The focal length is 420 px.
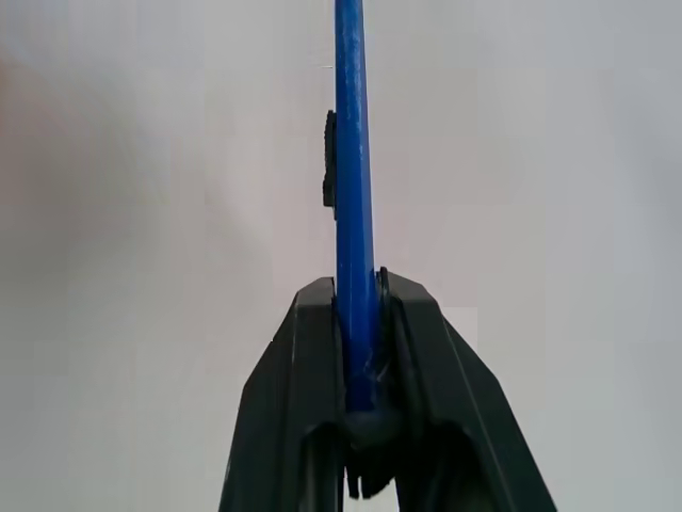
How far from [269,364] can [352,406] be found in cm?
1.5

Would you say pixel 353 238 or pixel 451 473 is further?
pixel 353 238

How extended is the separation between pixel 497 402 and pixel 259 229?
162mm

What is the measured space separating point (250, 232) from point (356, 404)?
0.152 meters

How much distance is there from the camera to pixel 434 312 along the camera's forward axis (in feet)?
0.243

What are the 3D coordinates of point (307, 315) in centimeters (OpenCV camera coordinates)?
(-0.4, 1.0, 7.3)

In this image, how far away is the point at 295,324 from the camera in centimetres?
7.2

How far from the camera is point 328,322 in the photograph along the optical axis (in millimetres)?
72

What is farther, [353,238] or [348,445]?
[353,238]

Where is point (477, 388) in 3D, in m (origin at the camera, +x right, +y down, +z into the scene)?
(0.022, 0.020, 0.063)

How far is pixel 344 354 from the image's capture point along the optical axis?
7.3 cm

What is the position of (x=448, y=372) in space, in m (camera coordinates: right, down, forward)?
(0.017, 0.018, 0.064)

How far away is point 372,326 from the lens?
75mm

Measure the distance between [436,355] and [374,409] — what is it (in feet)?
0.042

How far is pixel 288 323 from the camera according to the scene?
7.4 cm

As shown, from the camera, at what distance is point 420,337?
0.225 feet

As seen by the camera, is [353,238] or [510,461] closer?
[510,461]

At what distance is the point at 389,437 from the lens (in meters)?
0.062

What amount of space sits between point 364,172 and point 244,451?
57 mm

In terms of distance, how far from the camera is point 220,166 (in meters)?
0.225
